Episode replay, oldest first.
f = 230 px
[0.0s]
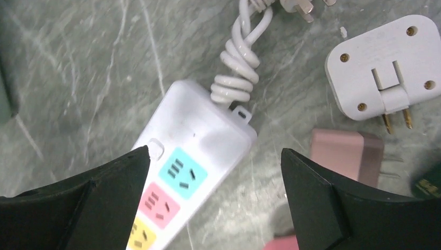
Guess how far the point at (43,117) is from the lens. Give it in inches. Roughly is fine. 10 inches.
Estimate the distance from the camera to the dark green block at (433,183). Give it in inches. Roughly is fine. 6 inches.
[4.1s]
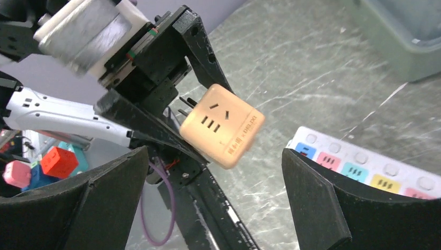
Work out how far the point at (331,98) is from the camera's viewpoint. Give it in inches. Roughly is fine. 18 inches.
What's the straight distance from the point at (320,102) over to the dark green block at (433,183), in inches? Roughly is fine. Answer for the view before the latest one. 4 inches.
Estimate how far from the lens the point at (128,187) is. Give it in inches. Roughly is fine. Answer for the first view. 5 inches.
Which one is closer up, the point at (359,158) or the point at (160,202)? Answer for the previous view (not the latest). The point at (359,158).
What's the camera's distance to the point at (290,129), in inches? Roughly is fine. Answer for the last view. 18 inches.
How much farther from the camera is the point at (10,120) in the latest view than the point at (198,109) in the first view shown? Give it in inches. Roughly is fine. 8 inches.
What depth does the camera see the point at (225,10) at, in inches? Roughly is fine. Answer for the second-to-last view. 7 inches.
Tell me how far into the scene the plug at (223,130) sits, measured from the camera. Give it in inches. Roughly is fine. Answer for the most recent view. 8 inches.
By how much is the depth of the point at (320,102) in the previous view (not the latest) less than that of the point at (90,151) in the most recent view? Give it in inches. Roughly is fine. 22 inches.
